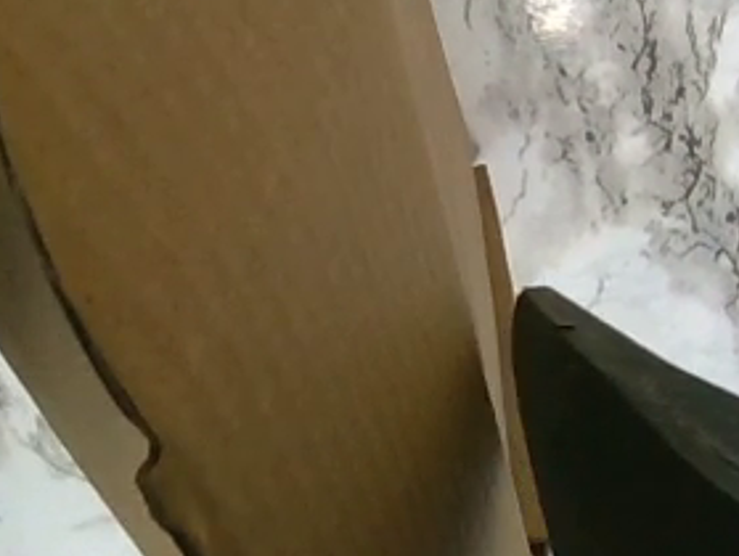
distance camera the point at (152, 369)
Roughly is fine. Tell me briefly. Close to 57 mm.
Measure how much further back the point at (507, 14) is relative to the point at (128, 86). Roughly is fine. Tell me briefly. 158 mm behind.
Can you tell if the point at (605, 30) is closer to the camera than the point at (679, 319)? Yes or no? yes
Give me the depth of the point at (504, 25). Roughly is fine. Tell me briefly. I'd estimate 219 mm.
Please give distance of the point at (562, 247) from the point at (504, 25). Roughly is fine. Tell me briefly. Roughly 67 mm in a straight line.
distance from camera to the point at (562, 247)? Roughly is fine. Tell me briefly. The camera is 264 mm from the point at (562, 247).
